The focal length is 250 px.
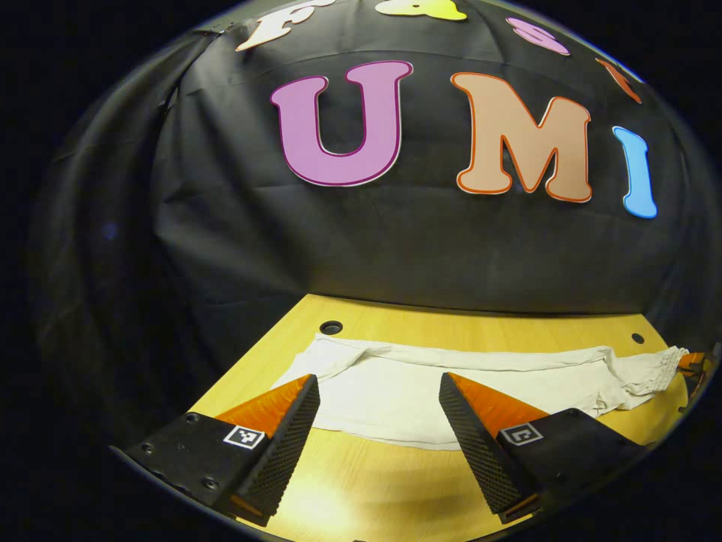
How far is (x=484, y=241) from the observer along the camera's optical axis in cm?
43.0

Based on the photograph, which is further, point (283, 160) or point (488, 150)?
point (283, 160)

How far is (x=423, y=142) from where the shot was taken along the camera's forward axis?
0.360 meters

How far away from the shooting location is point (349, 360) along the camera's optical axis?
0.415m

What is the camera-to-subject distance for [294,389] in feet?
0.416

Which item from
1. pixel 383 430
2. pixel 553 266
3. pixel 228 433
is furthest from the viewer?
pixel 553 266

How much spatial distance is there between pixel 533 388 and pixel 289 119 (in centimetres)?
77.5

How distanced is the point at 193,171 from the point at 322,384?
0.689m

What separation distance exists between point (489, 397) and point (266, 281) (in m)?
0.626

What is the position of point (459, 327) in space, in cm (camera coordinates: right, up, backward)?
(22.5, -14.6, -50.3)

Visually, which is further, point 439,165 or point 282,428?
point 439,165

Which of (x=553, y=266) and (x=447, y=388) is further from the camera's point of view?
(x=553, y=266)

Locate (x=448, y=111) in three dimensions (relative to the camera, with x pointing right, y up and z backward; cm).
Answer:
(14.6, 32.1, -31.2)

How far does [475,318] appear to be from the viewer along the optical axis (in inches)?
20.85

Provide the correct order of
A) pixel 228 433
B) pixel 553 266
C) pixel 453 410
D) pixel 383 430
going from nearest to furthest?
pixel 228 433, pixel 453 410, pixel 383 430, pixel 553 266

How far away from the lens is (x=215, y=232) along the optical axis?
0.581 meters

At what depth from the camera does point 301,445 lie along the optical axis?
0.099 meters

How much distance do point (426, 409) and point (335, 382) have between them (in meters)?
0.164

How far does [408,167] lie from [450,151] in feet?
0.283

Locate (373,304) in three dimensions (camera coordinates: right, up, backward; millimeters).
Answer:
(32, -98, -616)

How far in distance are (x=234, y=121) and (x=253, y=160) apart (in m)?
0.152

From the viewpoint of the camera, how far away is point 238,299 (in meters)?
0.661

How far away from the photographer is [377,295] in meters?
0.578
